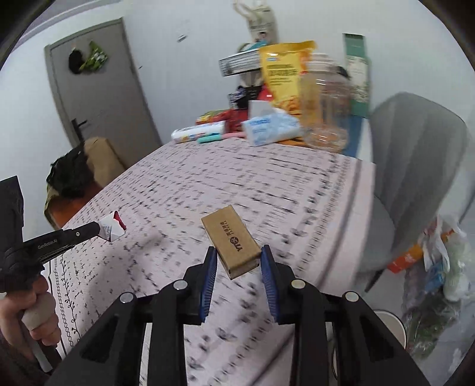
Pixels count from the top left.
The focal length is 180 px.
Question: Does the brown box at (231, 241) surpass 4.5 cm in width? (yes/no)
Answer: no

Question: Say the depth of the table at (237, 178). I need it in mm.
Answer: 358 mm.

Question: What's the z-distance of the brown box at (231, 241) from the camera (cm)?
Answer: Close to 12.6 cm.

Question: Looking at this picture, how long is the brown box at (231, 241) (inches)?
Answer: Around 2.0 in, longest side.

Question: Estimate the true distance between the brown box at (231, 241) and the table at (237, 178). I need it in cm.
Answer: Roughly 24.5 cm in a straight line.

